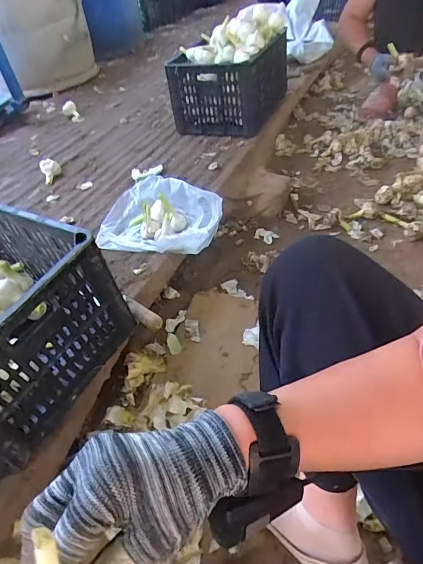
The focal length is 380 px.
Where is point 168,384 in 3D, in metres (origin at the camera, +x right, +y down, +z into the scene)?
(-0.081, 0.194, 0.718)

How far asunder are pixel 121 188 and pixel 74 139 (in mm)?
470

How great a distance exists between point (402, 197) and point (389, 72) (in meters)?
0.359

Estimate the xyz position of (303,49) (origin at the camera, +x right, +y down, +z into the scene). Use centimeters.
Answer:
(35.6, -89.6, 146.0)

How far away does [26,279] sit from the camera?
0.777 m

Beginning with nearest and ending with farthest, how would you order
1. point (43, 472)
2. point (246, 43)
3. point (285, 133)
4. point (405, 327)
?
point (405, 327), point (43, 472), point (246, 43), point (285, 133)

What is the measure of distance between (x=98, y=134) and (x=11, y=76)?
0.503 metres

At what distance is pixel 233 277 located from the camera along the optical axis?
3.098ft

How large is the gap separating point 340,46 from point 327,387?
1.637m

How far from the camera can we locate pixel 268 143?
1250mm

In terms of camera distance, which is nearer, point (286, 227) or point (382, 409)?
point (382, 409)

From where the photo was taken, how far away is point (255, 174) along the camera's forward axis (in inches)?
43.80

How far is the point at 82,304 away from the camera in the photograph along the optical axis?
591mm

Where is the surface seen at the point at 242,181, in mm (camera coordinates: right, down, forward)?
(87, -284, 1073)

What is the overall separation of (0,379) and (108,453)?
370 mm

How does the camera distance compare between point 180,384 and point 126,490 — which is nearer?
point 126,490

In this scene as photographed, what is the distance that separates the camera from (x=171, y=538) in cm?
20.4

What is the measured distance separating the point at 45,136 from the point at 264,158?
895mm

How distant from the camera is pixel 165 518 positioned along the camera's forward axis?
20.3 centimetres

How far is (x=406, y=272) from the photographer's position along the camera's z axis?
0.876 meters

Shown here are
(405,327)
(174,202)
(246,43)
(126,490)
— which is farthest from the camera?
(246,43)

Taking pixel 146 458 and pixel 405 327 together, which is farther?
pixel 405 327

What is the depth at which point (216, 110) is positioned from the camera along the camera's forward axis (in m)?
1.220
